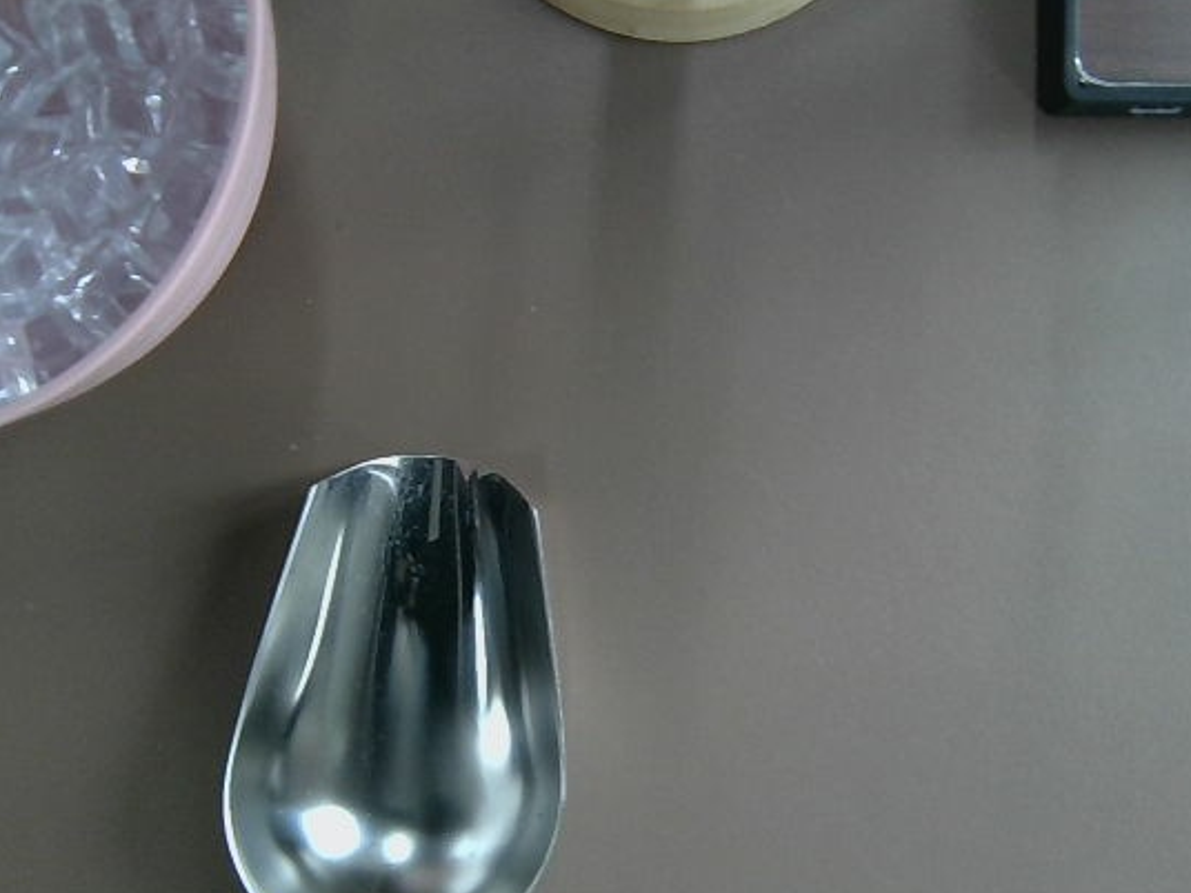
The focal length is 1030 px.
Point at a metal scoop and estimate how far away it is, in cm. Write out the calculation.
Location: (392, 798)
Edge pixels: (234, 741), (561, 741)
Size in pixels = 561 − 234 = 327 px
Real size ≈ 9.5 cm
Distance = focal length × real size / size in pixels = 1030 × 9.5 / 327 = 29.9 cm
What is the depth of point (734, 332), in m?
0.333
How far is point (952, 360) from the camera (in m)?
0.336
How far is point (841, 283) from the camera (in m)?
0.333
